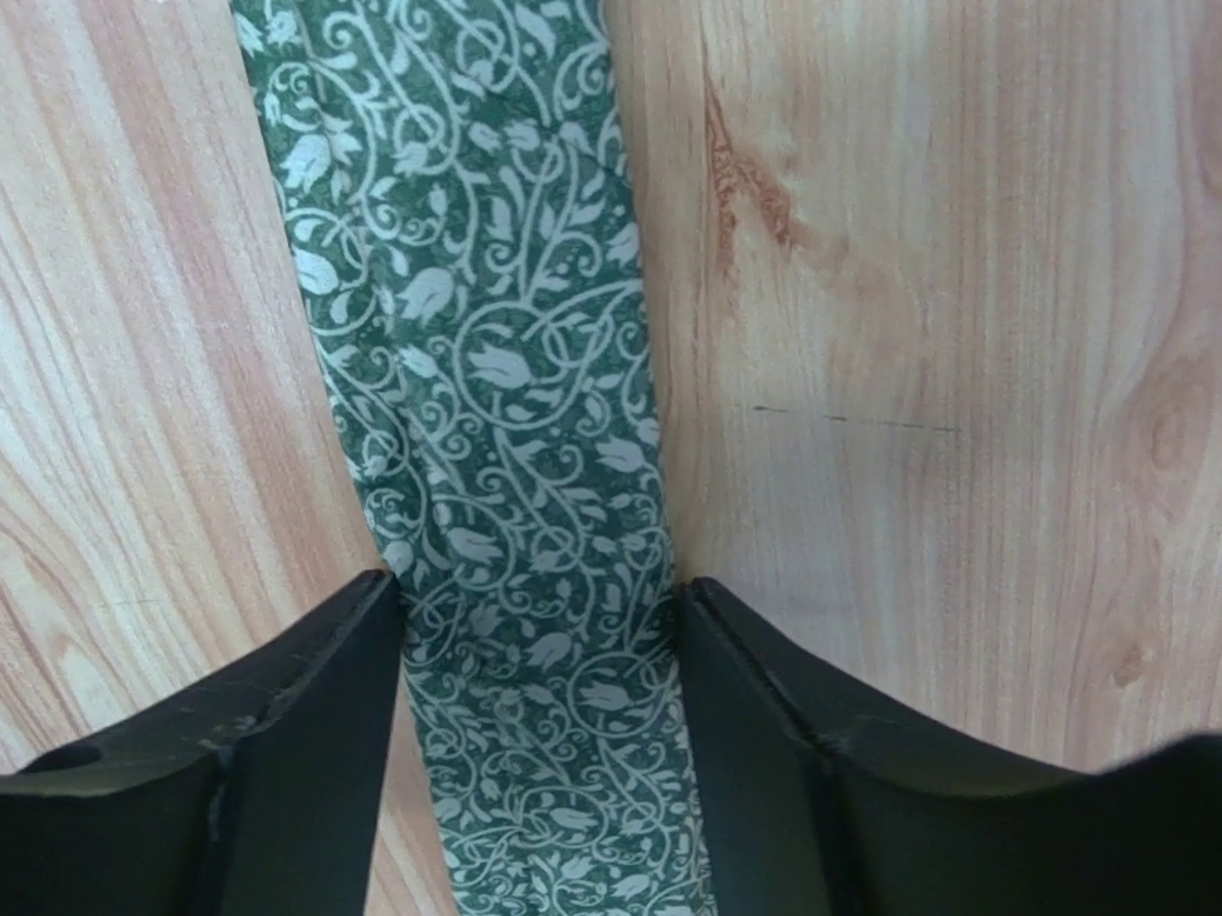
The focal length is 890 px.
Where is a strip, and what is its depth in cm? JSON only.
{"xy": [439, 119], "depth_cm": 10.9}
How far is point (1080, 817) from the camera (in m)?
0.041
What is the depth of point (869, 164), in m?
0.117
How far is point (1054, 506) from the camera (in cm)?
14.2
